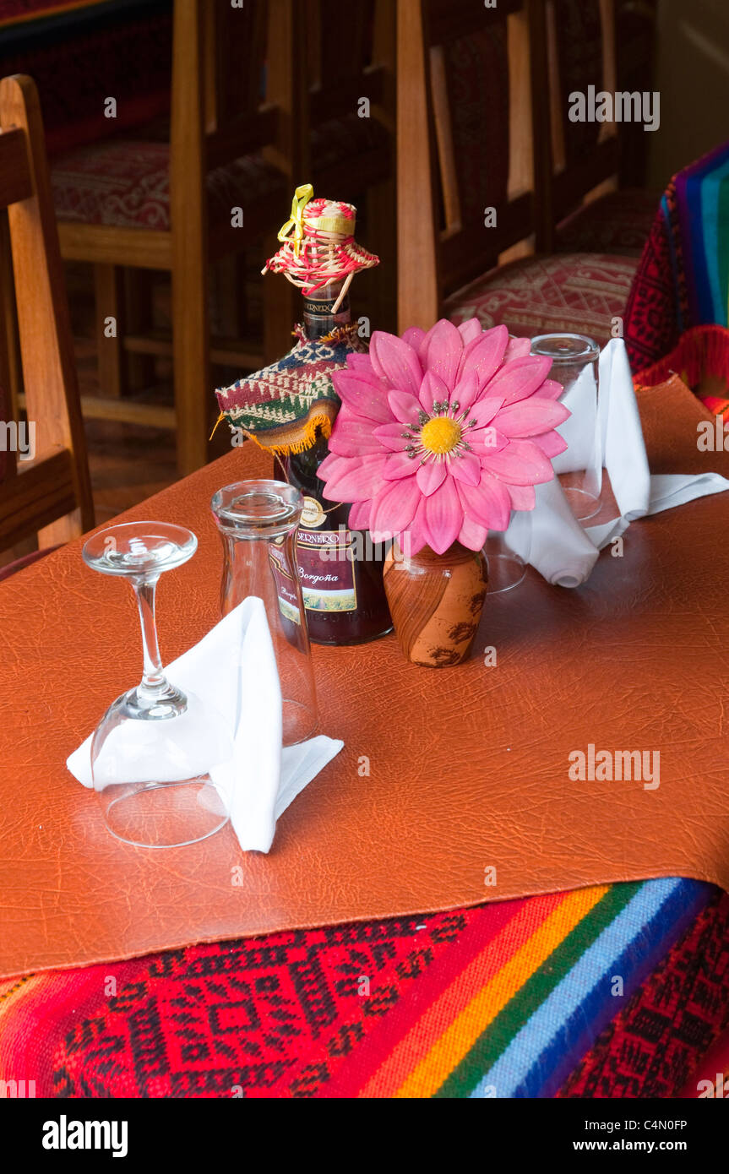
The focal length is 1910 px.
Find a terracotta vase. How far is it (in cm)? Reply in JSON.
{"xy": [436, 602], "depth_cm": 116.5}
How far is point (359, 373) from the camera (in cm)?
113.1
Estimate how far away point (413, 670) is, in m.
1.20
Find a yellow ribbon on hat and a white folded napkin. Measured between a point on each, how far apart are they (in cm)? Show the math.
Yellow ribbon on hat: pixel (297, 216), depth: about 112.6 cm
White folded napkin: pixel (249, 723), depth: about 107.3 cm
Offset across the image: about 29.7 cm
Depth offset = 112.6 - 107.3 = 5.3 cm
Straight-line distance = sqrt(offset across the image^2 + depth offset^2) = sqrt(29.7^2 + 5.3^2) = 30.2 cm
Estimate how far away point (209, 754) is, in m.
1.08
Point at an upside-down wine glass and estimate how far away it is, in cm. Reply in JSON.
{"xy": [156, 714], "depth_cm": 105.1}
